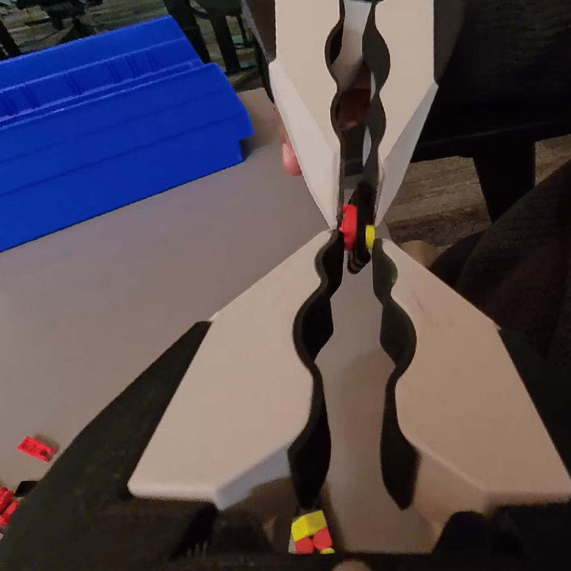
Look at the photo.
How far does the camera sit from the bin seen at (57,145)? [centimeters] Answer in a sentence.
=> From the viewpoint of this photo, the bin seen at (57,145) is 40.9 cm away.
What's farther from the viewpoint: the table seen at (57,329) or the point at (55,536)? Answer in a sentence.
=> Checking the table seen at (57,329) against the point at (55,536), the farther from the camera turns out to be the table seen at (57,329).
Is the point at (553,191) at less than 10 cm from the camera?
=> no
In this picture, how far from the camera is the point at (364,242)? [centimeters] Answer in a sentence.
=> In this image, the depth of the point at (364,242) is roughly 14.6 cm.
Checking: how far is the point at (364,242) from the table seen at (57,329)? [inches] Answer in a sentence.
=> The point at (364,242) and the table seen at (57,329) sit about 11.4 in from each other.
